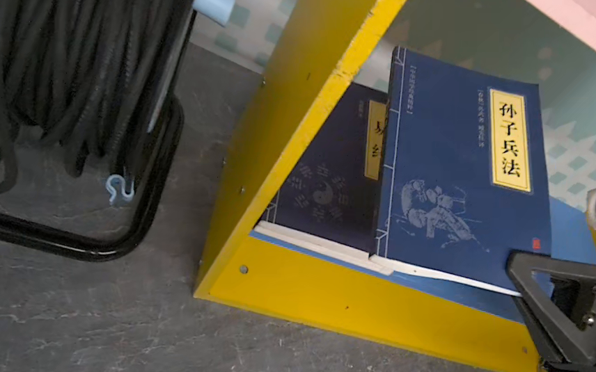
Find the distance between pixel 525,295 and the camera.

11.4 inches

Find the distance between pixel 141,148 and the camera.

14.2 inches

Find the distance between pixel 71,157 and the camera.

14.1 inches

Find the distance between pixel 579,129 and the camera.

30.8 inches

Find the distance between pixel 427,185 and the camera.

12.2 inches

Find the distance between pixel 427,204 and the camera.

11.9 inches

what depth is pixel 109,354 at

17.0 inches

